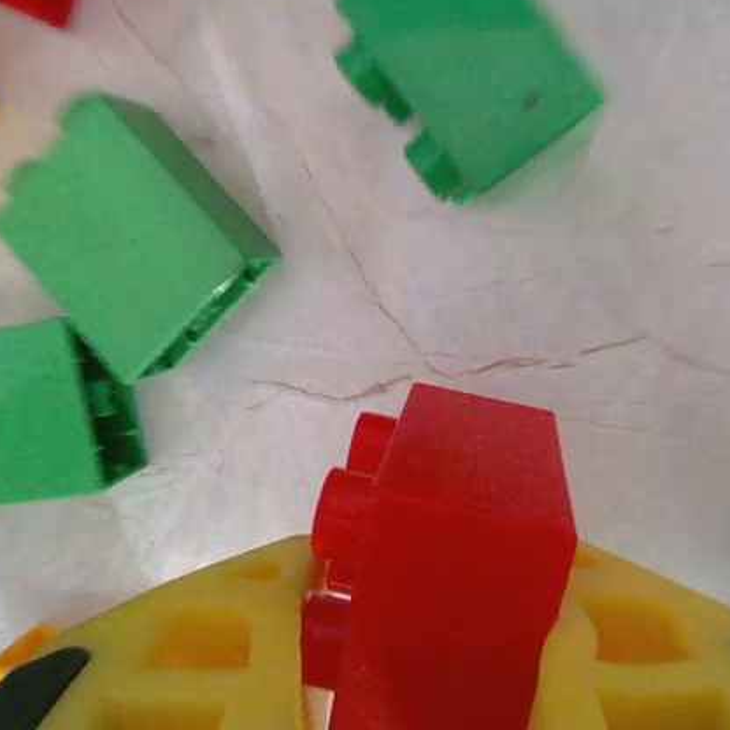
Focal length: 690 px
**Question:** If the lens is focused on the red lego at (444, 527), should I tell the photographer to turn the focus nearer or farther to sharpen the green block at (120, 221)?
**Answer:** farther

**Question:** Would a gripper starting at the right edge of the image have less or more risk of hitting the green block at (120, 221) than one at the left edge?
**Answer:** less

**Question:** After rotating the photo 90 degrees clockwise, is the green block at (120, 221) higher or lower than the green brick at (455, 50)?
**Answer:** higher

